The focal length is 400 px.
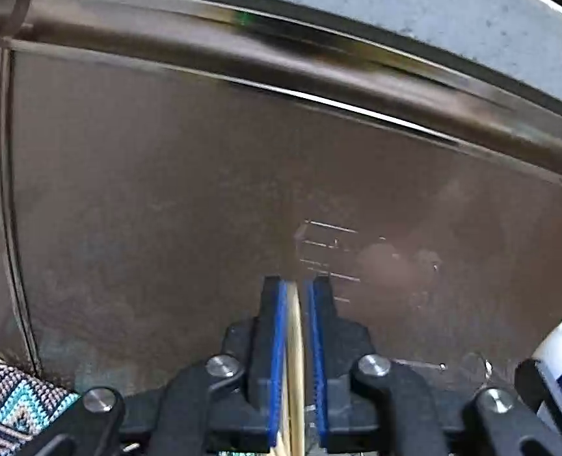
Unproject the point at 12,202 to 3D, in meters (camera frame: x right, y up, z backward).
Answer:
(-0.154, 0.010, -0.191)

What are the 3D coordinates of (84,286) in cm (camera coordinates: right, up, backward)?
(-11.7, -3.8, -21.8)

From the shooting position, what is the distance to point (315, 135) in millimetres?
170

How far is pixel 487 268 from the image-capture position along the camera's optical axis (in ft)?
0.68

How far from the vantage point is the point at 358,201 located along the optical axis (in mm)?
186

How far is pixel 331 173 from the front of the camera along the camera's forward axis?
17.9 cm

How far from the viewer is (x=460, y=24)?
137 mm

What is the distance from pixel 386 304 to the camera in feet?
0.72

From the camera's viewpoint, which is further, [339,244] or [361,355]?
[339,244]

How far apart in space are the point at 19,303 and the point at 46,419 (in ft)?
0.30

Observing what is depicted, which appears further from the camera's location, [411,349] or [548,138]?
[411,349]

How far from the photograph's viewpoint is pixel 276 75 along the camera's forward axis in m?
0.16

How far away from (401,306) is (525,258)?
3.20 inches

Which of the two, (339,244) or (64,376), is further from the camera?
(64,376)

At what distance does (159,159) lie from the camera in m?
0.18

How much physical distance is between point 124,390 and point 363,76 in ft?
0.88

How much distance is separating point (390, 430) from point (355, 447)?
1.2 centimetres

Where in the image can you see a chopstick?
[296,401]
